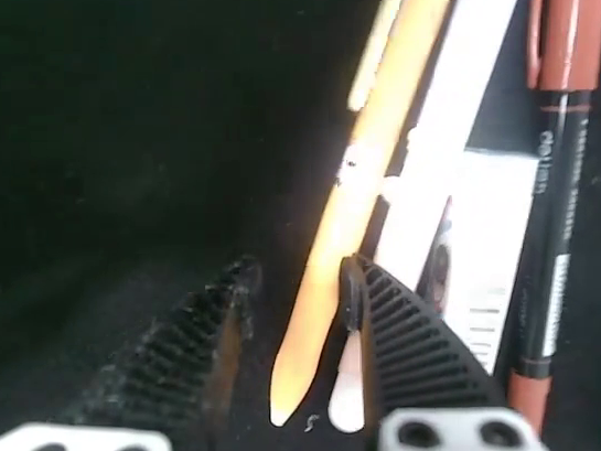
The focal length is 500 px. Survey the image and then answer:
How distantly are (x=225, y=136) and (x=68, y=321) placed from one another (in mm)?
71

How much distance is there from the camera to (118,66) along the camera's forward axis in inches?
4.98

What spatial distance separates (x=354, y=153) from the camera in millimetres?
131

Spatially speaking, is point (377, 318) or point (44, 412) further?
point (44, 412)

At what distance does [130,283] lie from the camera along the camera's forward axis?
0.473 ft

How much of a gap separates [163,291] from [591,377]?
0.13 meters

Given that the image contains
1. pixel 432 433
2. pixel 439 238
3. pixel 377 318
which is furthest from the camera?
pixel 439 238

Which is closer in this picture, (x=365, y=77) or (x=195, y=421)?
(x=195, y=421)

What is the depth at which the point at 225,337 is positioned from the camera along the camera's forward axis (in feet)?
0.35

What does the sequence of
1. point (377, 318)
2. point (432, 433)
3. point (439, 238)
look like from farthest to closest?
1. point (439, 238)
2. point (377, 318)
3. point (432, 433)

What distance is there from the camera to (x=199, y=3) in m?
0.12

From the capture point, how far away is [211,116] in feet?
0.43

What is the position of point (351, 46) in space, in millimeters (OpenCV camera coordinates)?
(13, -46, 127)

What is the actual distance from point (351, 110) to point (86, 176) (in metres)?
0.07

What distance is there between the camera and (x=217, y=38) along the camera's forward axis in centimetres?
12.5

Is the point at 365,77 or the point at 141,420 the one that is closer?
the point at 141,420

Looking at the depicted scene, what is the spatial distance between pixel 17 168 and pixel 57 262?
0.092 feet

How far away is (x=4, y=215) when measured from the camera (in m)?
0.14

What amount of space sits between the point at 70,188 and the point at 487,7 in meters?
0.12

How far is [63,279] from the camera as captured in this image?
5.63 inches

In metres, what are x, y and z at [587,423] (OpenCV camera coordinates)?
(0.093, 0.064, 0.164)

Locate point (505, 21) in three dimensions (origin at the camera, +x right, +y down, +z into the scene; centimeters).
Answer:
(5.0, -5.0, 12.1)

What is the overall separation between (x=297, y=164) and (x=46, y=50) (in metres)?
0.07
